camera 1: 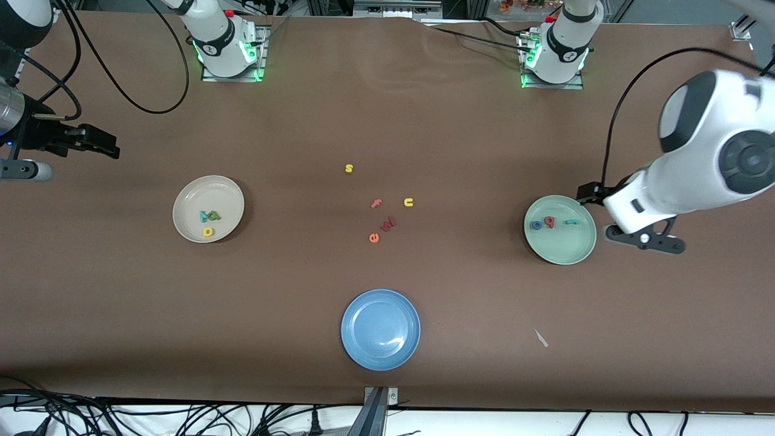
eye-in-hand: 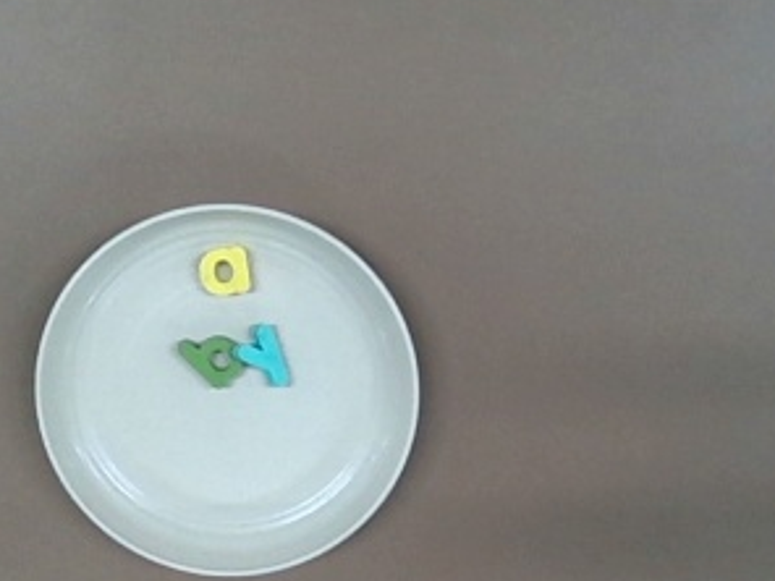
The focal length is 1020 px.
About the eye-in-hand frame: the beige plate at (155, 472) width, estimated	19.9 cm.
